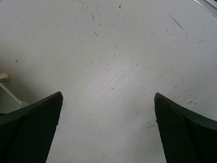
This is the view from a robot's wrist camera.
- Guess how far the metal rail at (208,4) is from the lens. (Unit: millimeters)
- 293 millimeters
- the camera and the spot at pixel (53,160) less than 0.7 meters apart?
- yes
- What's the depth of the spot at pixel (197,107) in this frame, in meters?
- 0.270 meters
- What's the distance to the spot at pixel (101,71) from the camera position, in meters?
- 0.334 meters
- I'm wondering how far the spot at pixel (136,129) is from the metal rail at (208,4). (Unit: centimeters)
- 28.6 centimeters
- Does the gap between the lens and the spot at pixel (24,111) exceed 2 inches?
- yes
